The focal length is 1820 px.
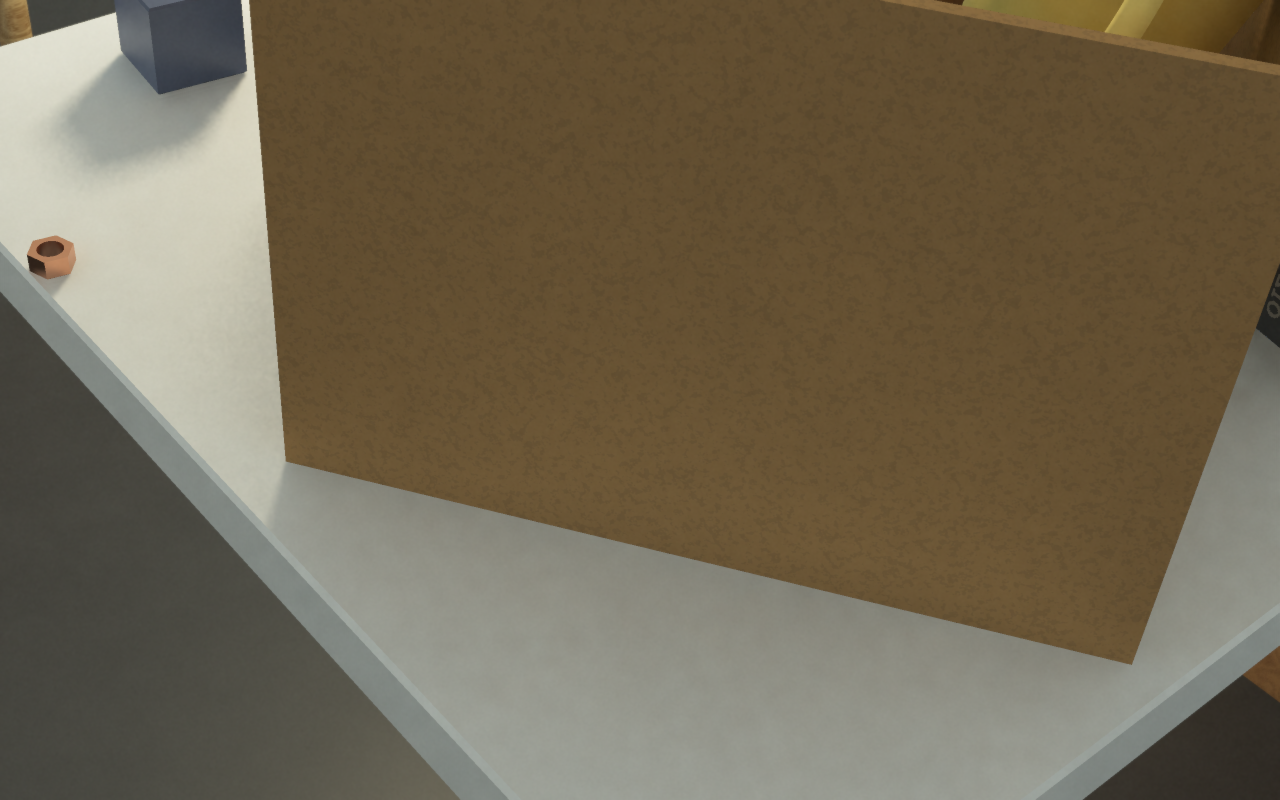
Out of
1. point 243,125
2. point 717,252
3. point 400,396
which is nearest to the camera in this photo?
point 717,252

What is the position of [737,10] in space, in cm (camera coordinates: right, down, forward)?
(2.6, -10.5, 49.1)

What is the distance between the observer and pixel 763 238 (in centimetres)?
53.5

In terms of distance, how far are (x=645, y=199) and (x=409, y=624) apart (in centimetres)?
16.3

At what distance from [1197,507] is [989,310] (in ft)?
0.59

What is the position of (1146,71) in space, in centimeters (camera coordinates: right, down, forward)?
(13.1, -8.5, 47.1)

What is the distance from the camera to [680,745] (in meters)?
0.56

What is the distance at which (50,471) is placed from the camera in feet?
4.96

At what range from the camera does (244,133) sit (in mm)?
807

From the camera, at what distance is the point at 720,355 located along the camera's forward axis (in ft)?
1.86

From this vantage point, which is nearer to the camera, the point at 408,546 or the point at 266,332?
the point at 408,546

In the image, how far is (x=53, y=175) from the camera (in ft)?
2.54

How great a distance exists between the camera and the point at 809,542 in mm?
606

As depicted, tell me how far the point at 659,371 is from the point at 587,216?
59mm

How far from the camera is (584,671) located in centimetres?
58.4

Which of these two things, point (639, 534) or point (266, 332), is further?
point (266, 332)

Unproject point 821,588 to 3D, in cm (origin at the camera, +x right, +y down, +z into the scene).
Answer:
(6.2, 6.4, 61.8)

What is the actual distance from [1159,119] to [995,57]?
0.151 ft

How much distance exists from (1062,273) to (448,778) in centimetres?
24.7

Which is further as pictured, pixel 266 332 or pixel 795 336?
pixel 266 332

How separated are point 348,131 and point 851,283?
15.8 centimetres

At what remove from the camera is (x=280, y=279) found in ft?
1.95

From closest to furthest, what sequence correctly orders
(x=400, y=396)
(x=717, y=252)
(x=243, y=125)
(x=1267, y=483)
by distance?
1. (x=717, y=252)
2. (x=400, y=396)
3. (x=1267, y=483)
4. (x=243, y=125)
